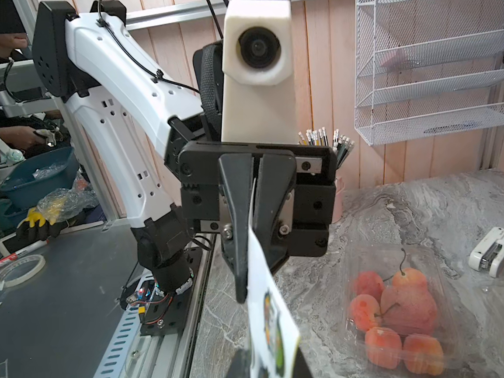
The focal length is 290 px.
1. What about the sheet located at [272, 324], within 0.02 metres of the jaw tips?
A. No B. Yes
A
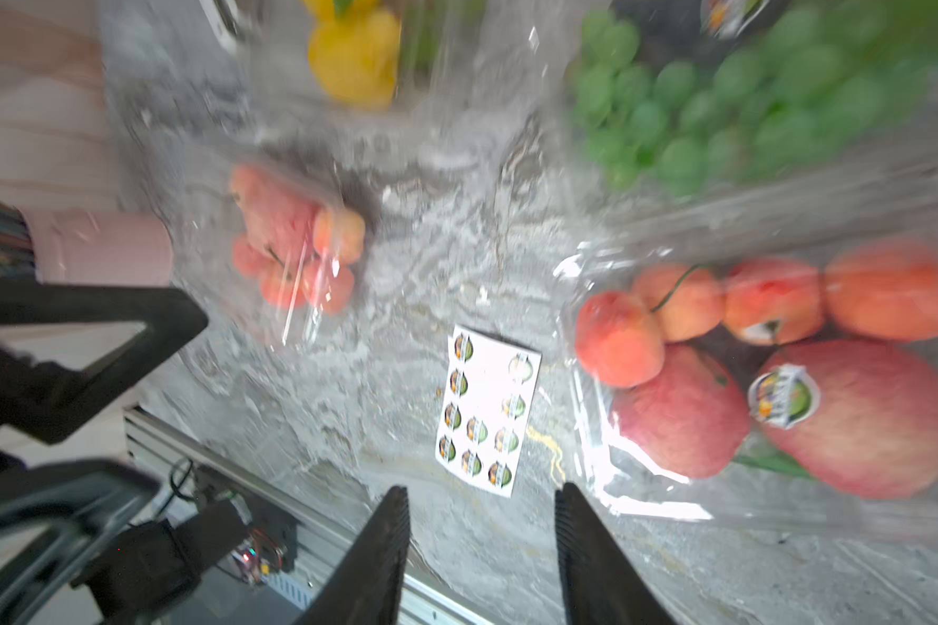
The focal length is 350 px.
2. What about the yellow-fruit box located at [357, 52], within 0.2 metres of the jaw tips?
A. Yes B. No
B
